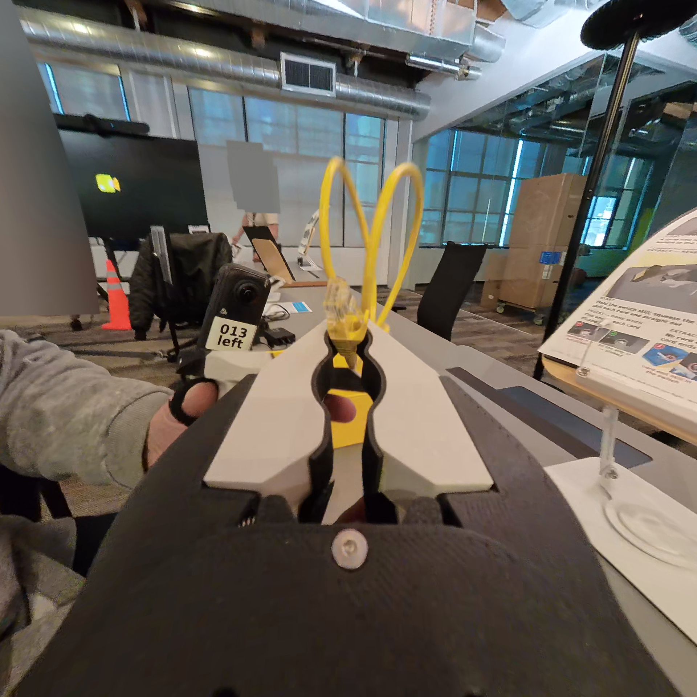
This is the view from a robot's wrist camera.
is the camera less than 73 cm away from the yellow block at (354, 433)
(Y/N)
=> Y
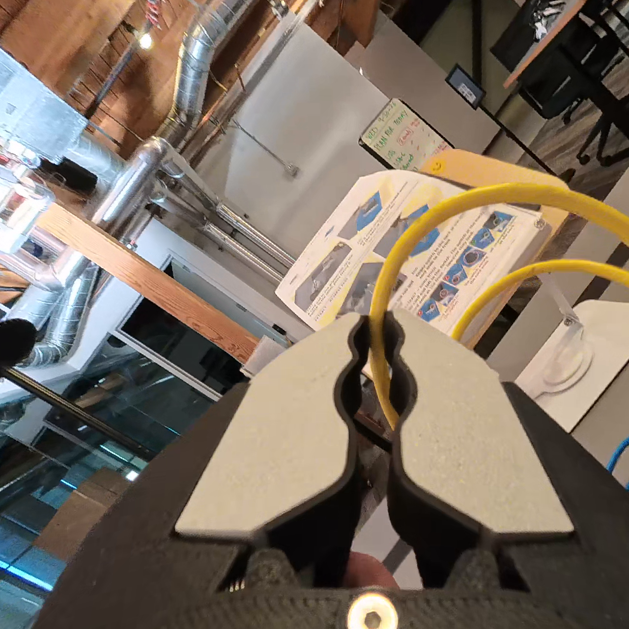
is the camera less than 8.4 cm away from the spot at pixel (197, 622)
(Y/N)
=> Y
